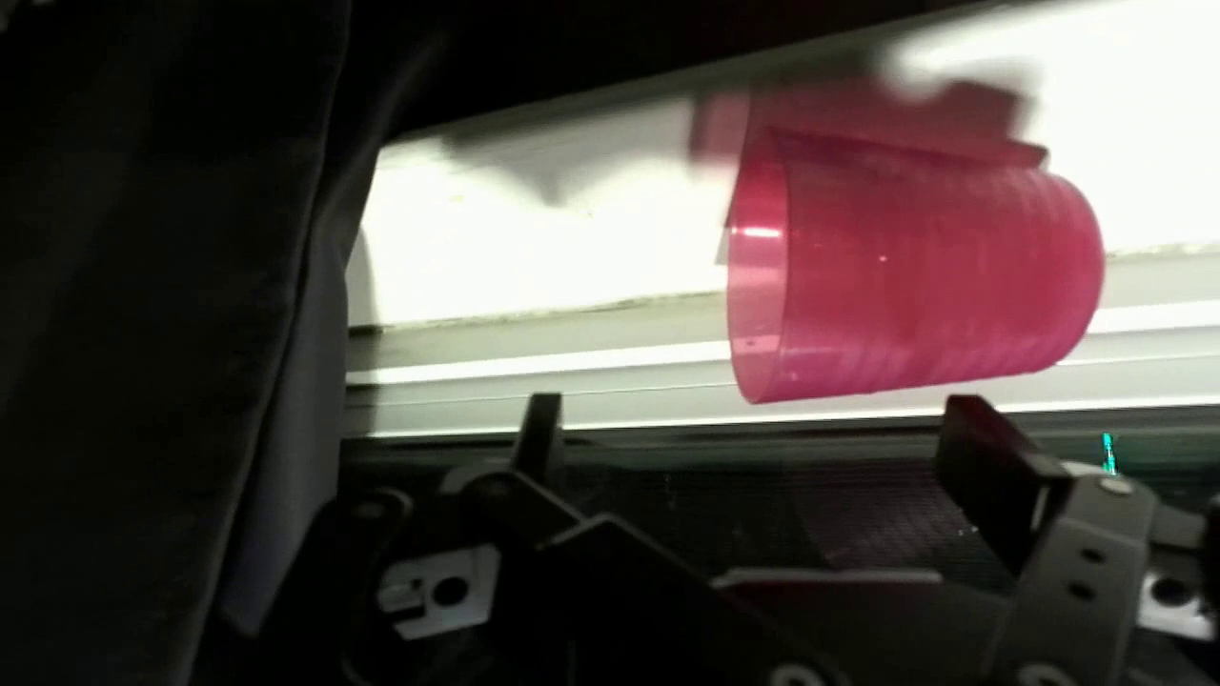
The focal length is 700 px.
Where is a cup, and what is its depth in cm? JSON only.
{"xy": [915, 272], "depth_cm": 17.3}
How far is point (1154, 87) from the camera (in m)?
0.187
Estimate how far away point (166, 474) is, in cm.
20.0
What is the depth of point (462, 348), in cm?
32.3
